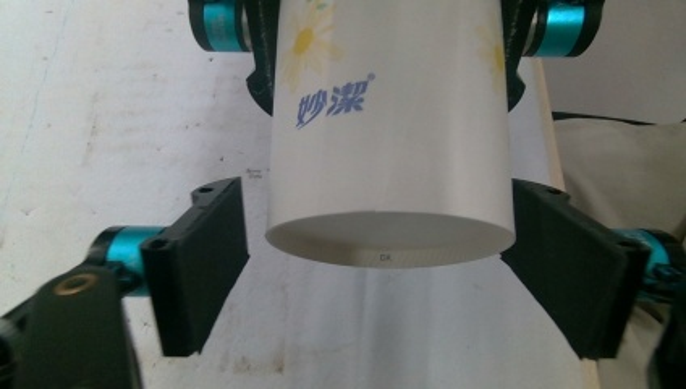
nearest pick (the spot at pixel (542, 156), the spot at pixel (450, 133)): the spot at pixel (450, 133)
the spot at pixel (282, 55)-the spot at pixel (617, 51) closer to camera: the spot at pixel (282, 55)
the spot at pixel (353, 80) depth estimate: 6.3cm
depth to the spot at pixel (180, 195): 19.2cm
